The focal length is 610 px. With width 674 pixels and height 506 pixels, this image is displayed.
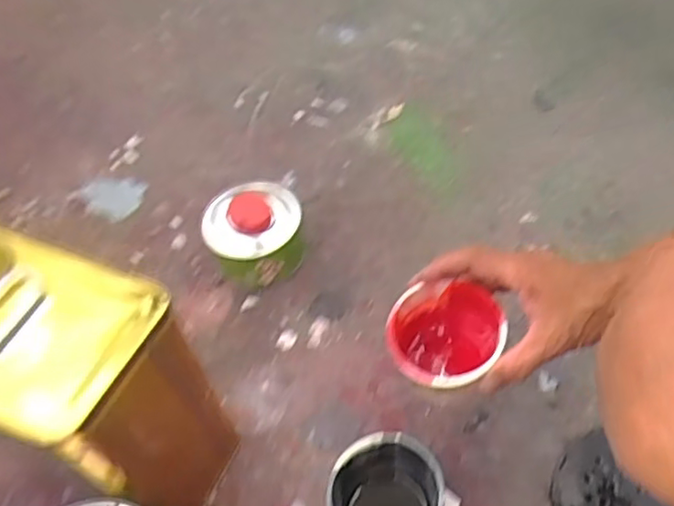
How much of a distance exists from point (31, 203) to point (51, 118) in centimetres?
16.5

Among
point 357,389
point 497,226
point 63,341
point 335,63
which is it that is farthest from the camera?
point 335,63

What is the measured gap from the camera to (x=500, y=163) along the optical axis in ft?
2.580

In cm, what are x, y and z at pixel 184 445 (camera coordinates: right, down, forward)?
(-13.3, 17.4, 57.5)

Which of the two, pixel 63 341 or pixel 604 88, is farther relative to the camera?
pixel 604 88

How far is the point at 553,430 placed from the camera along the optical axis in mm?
571

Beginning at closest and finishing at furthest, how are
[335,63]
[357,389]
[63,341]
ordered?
[63,341] → [357,389] → [335,63]

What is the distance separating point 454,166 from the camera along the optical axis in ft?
2.587

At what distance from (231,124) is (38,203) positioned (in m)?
0.252

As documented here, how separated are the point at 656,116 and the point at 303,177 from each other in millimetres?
519

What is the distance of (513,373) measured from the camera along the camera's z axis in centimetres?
44.8

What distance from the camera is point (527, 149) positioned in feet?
2.613

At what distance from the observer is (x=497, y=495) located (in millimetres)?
543

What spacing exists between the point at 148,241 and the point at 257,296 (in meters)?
0.166

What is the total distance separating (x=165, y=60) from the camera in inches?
38.85

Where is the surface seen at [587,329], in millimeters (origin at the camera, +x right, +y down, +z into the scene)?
(192, 59, 436)

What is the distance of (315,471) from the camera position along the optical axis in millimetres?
573

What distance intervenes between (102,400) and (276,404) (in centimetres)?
26.0

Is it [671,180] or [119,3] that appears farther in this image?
[119,3]

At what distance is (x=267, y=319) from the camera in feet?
2.229

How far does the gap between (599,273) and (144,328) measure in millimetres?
325

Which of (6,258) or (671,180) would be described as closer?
(6,258)

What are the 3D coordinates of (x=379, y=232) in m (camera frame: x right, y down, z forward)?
(0.055, -0.024, 0.744)
